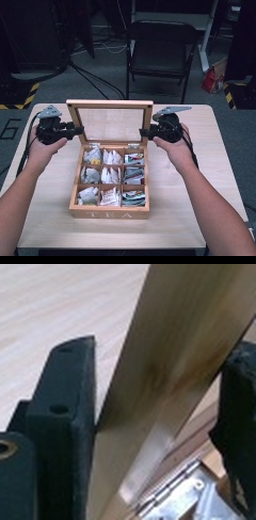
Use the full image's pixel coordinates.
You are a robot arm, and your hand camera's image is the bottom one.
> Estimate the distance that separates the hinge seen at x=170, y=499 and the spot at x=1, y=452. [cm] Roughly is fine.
Approximately 14 cm.
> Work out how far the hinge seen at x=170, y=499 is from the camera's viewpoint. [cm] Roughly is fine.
The hinge seen at x=170, y=499 sits about 20 cm away.
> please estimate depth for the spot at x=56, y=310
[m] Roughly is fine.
Its depth is about 0.37 m.
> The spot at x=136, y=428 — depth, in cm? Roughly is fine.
It's about 10 cm away.
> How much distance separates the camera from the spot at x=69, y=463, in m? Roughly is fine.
Roughly 0.08 m.
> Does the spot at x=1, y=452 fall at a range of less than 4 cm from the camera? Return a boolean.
false
